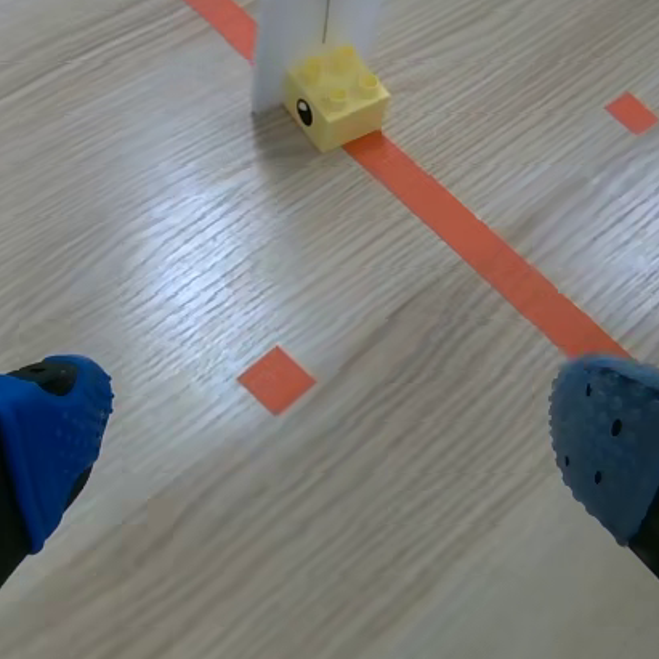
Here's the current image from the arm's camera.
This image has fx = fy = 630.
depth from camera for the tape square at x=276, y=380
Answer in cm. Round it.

23

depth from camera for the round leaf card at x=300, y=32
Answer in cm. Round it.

24

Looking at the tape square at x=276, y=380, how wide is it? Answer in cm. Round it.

2

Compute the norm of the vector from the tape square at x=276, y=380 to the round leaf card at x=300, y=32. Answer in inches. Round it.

5

